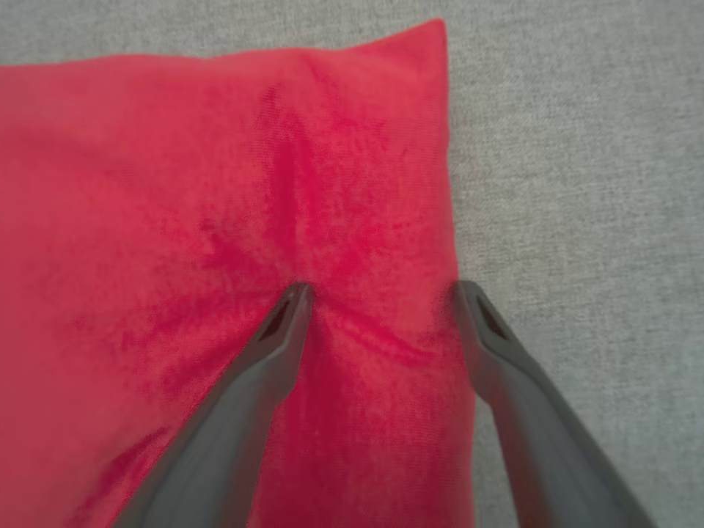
**Question:** the depth at the spot at pixel (x=510, y=94)?
[1] 174 millimetres
[2] 105 millimetres
[3] 287 millimetres
**Answer:** [2]

**Question:** How far does the spot at pixel (x=133, y=467) lie from the point of view of this shot?
[1] 207 millimetres
[2] 60 millimetres
[3] 111 millimetres
**Answer:** [3]

**Question:** how far is it the spot at pixel (x=389, y=219) to the spot at pixel (x=510, y=94)
[1] 34 millimetres
[2] 22 millimetres
[3] 54 millimetres
**Answer:** [3]

**Question:** Find the distance between the spot at pixel (x=389, y=219) and the camera.
[1] 206 millimetres
[2] 103 millimetres
**Answer:** [2]

